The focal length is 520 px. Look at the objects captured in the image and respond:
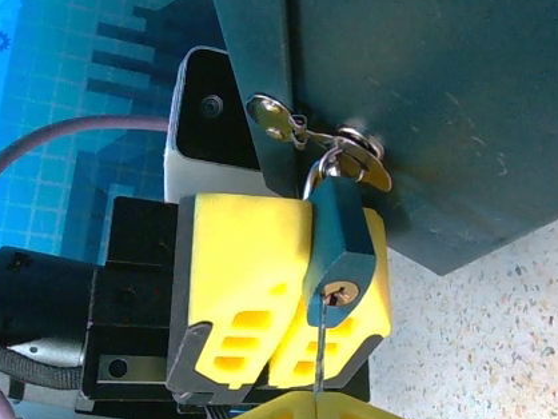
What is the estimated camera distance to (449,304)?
10.62 inches

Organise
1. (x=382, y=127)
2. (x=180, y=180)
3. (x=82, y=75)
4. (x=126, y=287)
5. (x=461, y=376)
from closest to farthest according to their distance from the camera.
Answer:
(x=382, y=127) < (x=126, y=287) < (x=180, y=180) < (x=461, y=376) < (x=82, y=75)

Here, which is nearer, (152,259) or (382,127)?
(382,127)

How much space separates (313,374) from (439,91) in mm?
99

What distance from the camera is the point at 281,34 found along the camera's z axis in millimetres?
85

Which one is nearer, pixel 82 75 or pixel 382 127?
pixel 382 127

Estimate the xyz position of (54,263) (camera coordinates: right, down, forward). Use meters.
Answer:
(-0.103, 0.025, 0.245)

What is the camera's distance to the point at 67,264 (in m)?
0.248

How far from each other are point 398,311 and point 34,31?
702 mm

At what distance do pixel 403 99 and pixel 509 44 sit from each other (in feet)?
0.082

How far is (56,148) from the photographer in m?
0.773

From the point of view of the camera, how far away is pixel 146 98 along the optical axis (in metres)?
0.805

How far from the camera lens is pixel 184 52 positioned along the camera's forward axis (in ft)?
2.697

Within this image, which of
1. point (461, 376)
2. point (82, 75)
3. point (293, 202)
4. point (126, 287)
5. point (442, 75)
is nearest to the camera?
point (442, 75)

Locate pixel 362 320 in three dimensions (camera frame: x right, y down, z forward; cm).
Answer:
(2.2, 2.9, 13.3)

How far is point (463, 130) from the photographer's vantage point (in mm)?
86

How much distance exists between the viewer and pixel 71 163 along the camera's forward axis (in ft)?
2.542

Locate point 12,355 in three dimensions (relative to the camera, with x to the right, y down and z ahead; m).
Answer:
(-0.113, 0.062, 0.226)

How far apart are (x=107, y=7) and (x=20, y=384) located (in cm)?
68.8

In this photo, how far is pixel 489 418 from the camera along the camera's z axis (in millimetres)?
220

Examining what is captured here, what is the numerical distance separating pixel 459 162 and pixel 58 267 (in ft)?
0.666

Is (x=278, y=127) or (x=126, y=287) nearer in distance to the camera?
(x=278, y=127)

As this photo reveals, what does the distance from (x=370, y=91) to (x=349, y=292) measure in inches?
1.68
